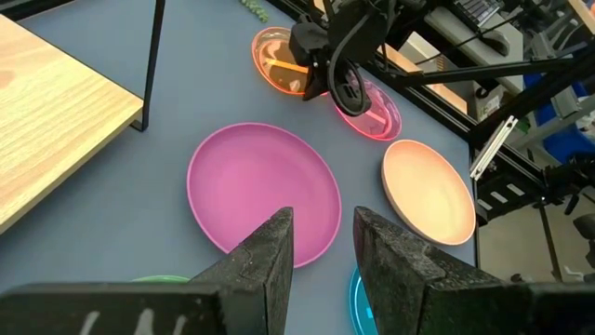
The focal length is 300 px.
Give me the depth of the surface at (417, 200). Report lengths in cm. Reply in plain English.
The distance between the lens and the surface at (417, 200) is 50.6 centimetres.

Report the depth difference of the purple plate seen at (265, 190) with respect to the surface at (2, 240). Report lengths in cm. Reply in plain English.
Seen from the camera, the purple plate seen at (265, 190) lies further off than the surface at (2, 240) by about 13.4 centimetres.

Find the distance between the surface at (204, 196) and the camera. Report lengths in cm. Reply in plain English.
The surface at (204, 196) appears at a camera distance of 33.6 centimetres.

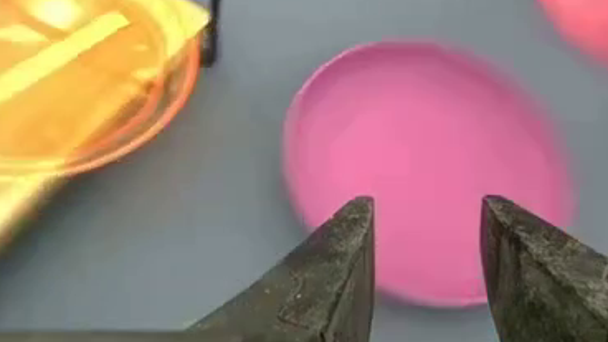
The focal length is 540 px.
Give me the depth of the purple plate seen at (423, 167). Report lengths in cm. Reply in plain English.
The distance between the lens and the purple plate seen at (423, 167) is 36.3 centimetres.

Find the distance between the surface at (585, 268) and the camera. Report lengths in cm. Reply in plain English.
The surface at (585, 268) appears at a camera distance of 6.9 centimetres.

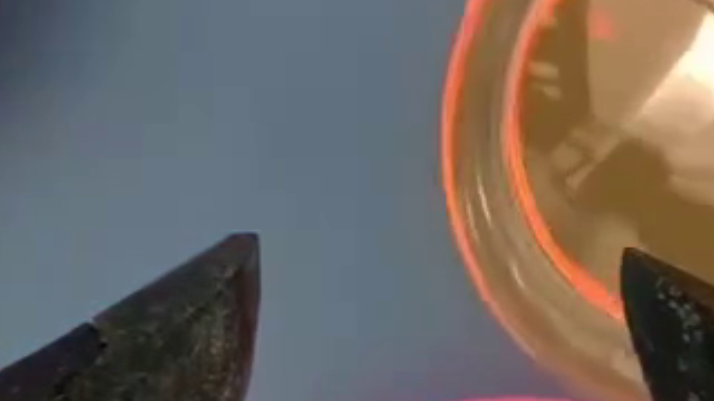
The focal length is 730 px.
Give me the depth of the surface at (126, 72). Report lengths in cm. Reply in plain English.
The distance between the lens and the surface at (126, 72) is 16.2 centimetres.

Find the distance between the surface at (523, 255) and the camera. Report lengths in cm. Reply in plain English.
The surface at (523, 255) appears at a camera distance of 17.6 centimetres.

